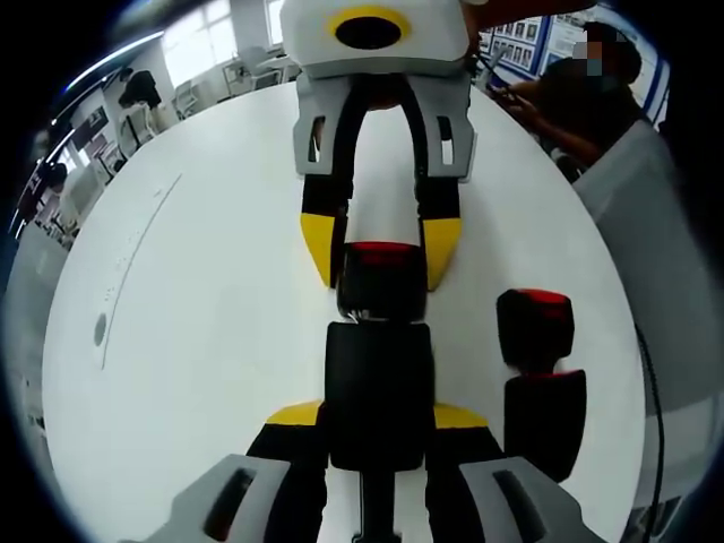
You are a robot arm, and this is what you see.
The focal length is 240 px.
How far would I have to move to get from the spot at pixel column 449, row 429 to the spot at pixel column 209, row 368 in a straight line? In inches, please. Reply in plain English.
The distance of the spot at pixel column 449, row 429 from the spot at pixel column 209, row 368 is about 6.0 in.
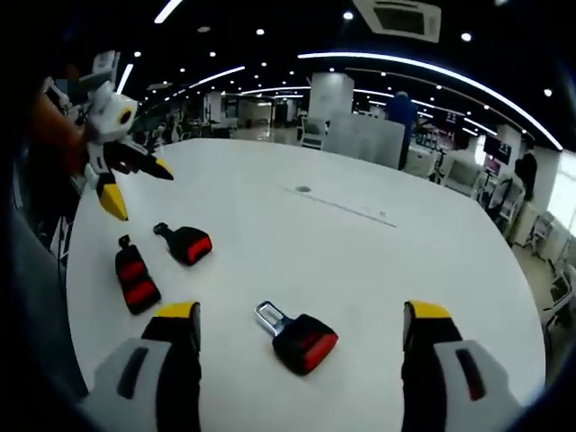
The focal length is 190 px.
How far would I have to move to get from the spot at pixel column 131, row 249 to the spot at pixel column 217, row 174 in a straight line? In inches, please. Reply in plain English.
The distance of the spot at pixel column 131, row 249 from the spot at pixel column 217, row 174 is about 17.1 in.
